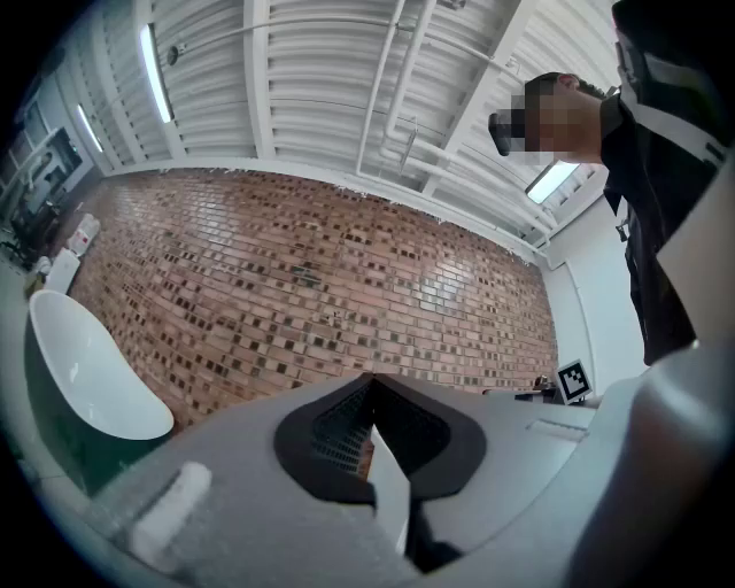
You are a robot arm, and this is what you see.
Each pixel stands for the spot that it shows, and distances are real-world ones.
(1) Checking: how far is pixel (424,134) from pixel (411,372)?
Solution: Close to 1.91 m.
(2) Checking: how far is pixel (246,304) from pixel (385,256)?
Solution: Close to 0.92 m.
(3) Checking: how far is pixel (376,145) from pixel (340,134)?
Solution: Close to 0.37 m.
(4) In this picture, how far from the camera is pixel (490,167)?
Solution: Its depth is about 1.29 m.
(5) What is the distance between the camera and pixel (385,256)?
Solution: Somewhere near 1.19 m.
